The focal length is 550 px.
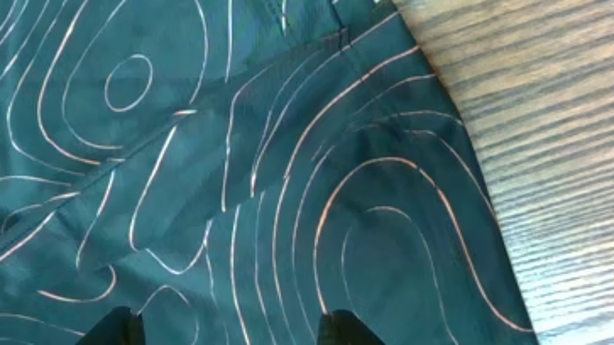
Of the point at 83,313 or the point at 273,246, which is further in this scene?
the point at 83,313

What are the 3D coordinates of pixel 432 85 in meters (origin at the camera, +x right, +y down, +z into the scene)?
(0.041, -0.030, 0.192)

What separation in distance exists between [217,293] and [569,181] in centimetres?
13.9

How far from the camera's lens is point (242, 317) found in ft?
0.775

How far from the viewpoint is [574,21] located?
183 millimetres

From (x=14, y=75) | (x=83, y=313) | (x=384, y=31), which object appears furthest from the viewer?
(x=83, y=313)

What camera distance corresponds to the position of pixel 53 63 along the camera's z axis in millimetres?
204

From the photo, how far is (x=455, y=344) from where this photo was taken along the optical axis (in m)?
0.227

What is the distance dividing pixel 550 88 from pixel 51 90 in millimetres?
183

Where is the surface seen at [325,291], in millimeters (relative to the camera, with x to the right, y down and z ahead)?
(6, 48, 227)

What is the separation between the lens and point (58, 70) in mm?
204

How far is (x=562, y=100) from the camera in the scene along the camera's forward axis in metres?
0.193

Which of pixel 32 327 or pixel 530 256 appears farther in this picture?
pixel 32 327

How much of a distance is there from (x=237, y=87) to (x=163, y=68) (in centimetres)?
3.0

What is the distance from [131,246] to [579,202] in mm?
171

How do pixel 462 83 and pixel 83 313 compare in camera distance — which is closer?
pixel 462 83

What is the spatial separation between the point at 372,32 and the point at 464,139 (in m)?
0.049

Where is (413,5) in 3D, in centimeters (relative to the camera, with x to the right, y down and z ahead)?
(3.5, -5.6, 18.6)

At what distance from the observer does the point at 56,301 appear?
244mm

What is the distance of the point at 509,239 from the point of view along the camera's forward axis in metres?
0.213

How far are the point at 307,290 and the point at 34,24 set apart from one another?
151 mm

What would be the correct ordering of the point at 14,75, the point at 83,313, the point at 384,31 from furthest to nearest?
1. the point at 83,313
2. the point at 14,75
3. the point at 384,31

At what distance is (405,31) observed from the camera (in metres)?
0.186
